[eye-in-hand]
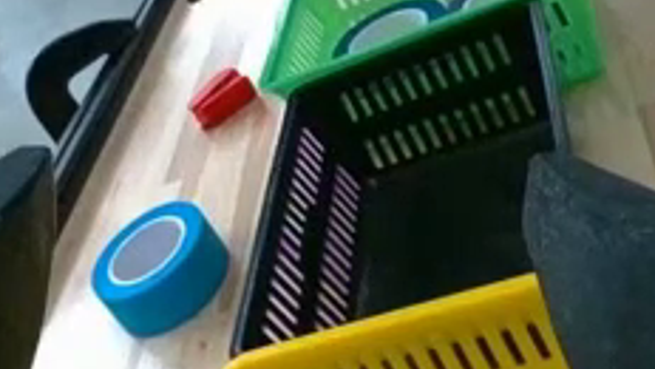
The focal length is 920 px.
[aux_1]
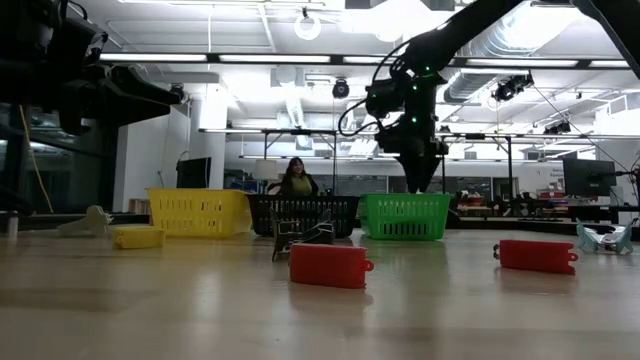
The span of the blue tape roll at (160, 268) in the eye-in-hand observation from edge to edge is 5.8 centimetres.
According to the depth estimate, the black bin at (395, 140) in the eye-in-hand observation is 40.4 centimetres from the camera.
